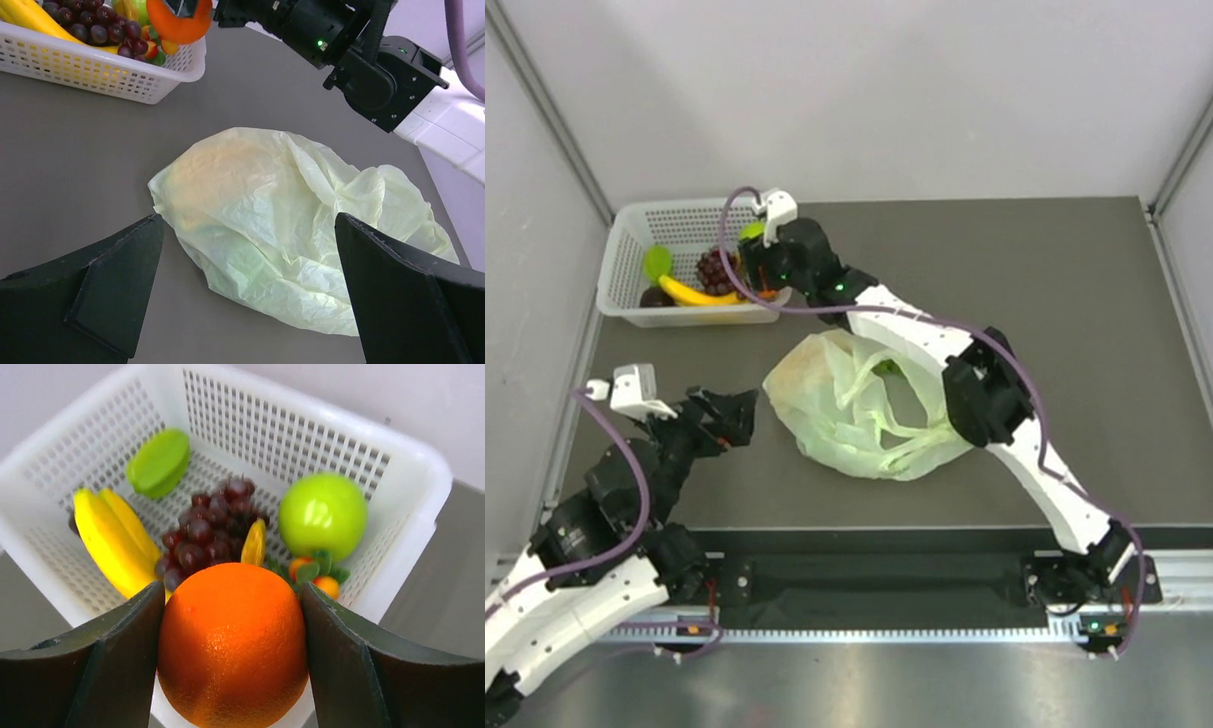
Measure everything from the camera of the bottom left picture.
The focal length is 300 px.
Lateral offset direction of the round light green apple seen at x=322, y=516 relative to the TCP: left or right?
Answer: Right.
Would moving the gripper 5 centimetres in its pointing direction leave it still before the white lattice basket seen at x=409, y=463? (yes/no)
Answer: Yes.
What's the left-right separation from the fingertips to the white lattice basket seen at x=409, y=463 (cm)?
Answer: Right 13.3 centimetres.
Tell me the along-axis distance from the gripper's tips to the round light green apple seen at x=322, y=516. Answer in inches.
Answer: 3.7 inches.
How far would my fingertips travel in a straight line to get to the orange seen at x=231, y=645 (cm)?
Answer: 5.3 centimetres.
